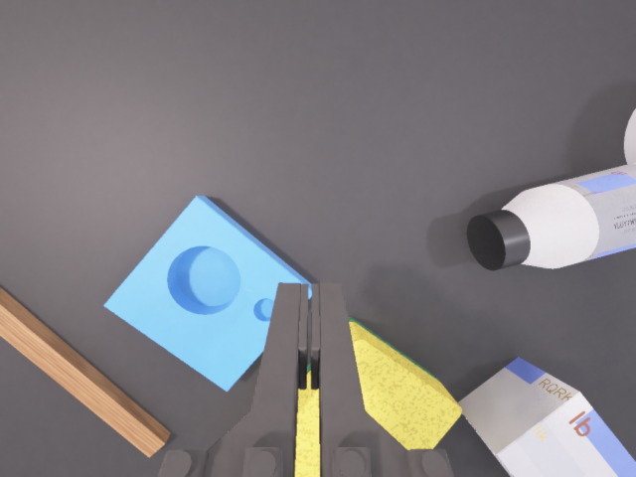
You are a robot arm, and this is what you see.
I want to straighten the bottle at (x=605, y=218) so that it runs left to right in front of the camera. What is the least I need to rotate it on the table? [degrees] approximately 13°
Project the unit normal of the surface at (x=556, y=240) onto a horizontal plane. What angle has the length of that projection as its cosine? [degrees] approximately 66°
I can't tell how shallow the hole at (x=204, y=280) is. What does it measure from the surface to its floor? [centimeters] approximately 1.2cm
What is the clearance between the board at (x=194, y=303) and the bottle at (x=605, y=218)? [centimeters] approximately 9.3cm
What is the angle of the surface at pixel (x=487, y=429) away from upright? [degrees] approximately 13°
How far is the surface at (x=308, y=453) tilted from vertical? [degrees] approximately 90°
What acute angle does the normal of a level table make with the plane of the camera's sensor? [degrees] approximately 80°
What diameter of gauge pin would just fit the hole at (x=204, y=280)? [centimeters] approximately 3.7cm
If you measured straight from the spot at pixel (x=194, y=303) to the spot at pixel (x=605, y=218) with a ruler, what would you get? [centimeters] approximately 20.8cm
